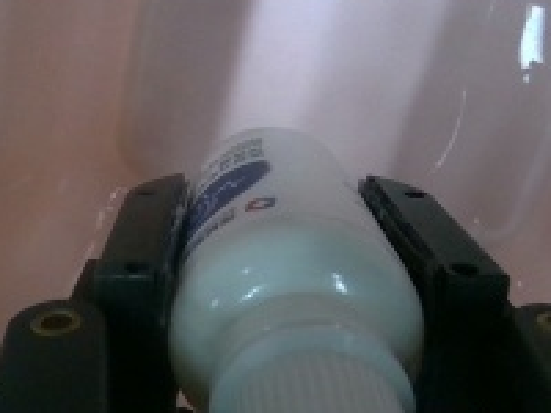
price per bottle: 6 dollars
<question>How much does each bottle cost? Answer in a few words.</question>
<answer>6 dollars</answer>
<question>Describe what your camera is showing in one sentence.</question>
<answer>A white bottle with a ribbed cap and a blue label design sits between two black gripper fingers, with a smooth, shiny pinkish surface behind it.</answer>
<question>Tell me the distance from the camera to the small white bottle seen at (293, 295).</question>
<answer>approx. 0.072 m</answer>
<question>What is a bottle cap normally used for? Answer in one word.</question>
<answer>Sealing</answer>
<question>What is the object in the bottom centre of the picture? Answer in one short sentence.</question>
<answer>It is a white plastic bottle with a cap.</answer>
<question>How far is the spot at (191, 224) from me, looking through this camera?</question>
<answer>approx. 0.091 m</answer>
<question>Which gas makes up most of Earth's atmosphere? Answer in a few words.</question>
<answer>Nitrogen gas</answer>
